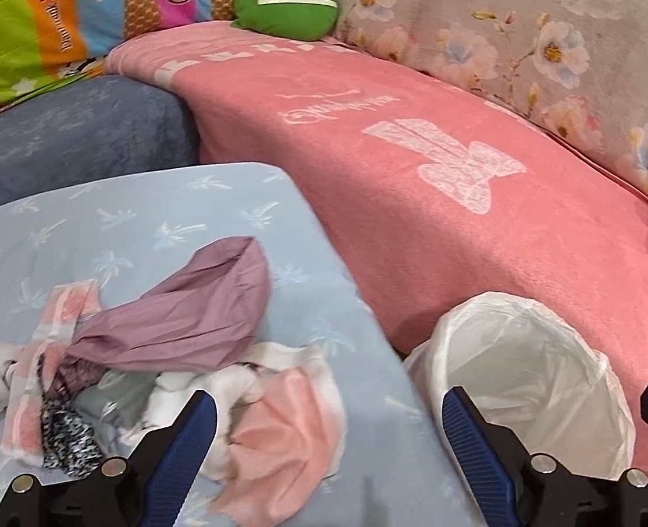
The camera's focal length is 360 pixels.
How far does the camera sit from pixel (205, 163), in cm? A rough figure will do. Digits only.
72
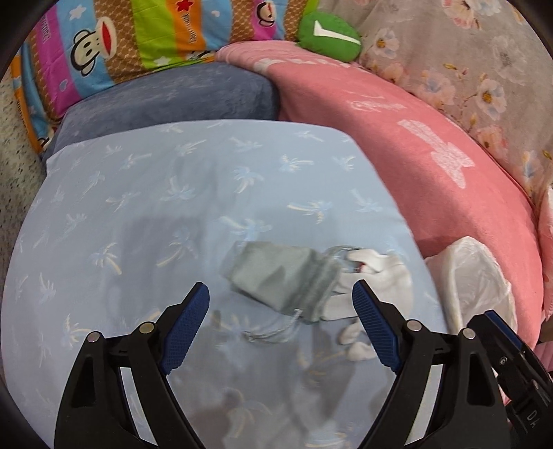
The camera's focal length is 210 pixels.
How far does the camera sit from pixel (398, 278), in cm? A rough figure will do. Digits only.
19
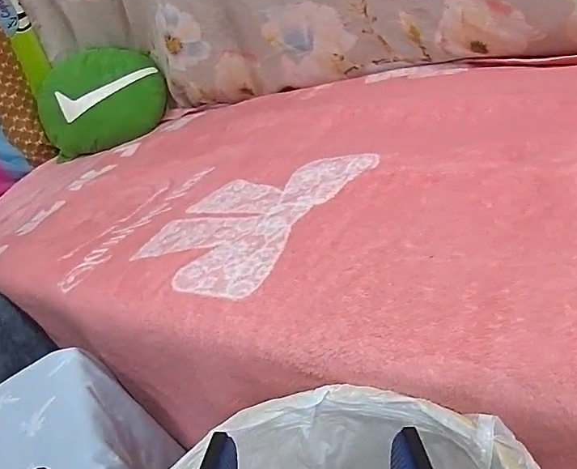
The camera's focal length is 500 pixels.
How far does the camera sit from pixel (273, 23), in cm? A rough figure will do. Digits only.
98
